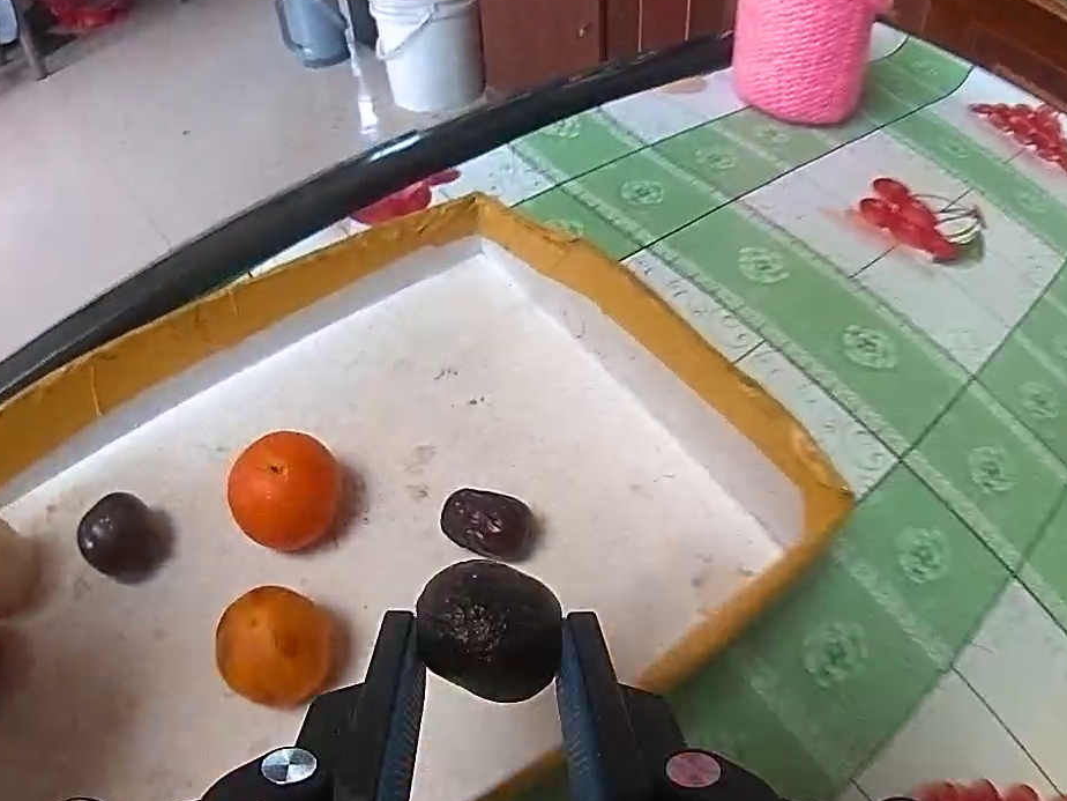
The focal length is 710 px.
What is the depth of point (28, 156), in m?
2.022
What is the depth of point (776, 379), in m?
0.235
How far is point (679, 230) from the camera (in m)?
0.285
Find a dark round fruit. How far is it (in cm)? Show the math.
Pixel: (489, 628)
Edge pixels: (460, 687), (520, 572)
Size in the image = sqrt((520 - 460)^2 + (687 - 572)^2) = 130 px
Real size ≈ 2.3 cm
Depth = focal length * real size / size in the image = 710 * 2.3 / 130 = 12.6 cm
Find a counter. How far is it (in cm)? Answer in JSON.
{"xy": [926, 510], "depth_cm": 20.0}
